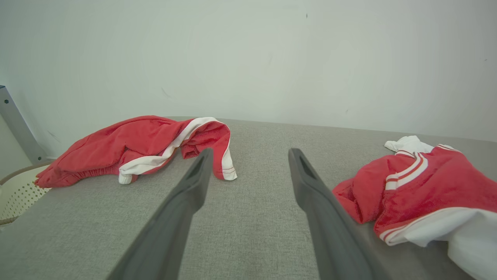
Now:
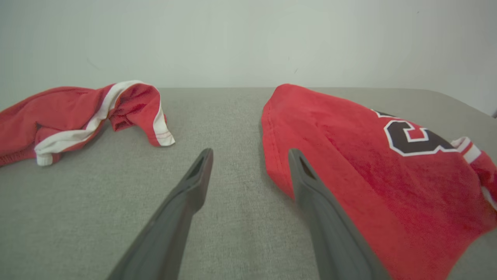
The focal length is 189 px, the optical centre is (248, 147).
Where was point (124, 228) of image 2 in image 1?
[190, 260]
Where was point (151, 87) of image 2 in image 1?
[224, 125]
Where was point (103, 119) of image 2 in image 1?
[176, 147]
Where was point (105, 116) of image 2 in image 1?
[178, 145]
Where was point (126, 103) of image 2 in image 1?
[199, 136]
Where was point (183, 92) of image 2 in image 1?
[241, 126]
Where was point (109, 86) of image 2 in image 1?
[189, 120]
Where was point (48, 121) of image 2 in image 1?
[134, 145]
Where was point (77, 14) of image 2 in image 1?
[160, 51]
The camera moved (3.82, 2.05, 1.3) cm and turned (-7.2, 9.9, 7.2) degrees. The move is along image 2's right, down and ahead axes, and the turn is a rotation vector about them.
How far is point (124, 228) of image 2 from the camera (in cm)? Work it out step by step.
Same point in image 1: (190, 260)
Lens distortion: small
With the camera's turn undone = (190, 260) rotated by (7.2, -9.9, -7.2) degrees = (171, 244)
Parallax in x = 171 - 124 = 47 px
Pixels from centre = 171 - 248 = -77 px
Depth = (focal length * move right - pixels from centre * move ahead) / parallax = (189 * 3.82 - (-77) * 1.3) / 47 = (721.98 - (-100.1)) / 47 = 822.08 / 47 = 17.5 cm
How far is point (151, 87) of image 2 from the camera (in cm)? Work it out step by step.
Same point in image 1: (224, 125)
Lens distortion: small
With the camera's turn undone = (224, 125) rotated by (7.2, -9.9, -7.2) degrees = (184, 105)
Parallax in x = 184 - 151 = 33 px
Pixels from centre = 184 - 248 = -64 px
Depth = (focal length * move right - pixels from centre * move ahead) / parallax = (189 * 3.82 - (-64) * 1.3) / 33 = (721.98 - (-83.2)) / 33 = 805.18 / 33 = 24.4 cm
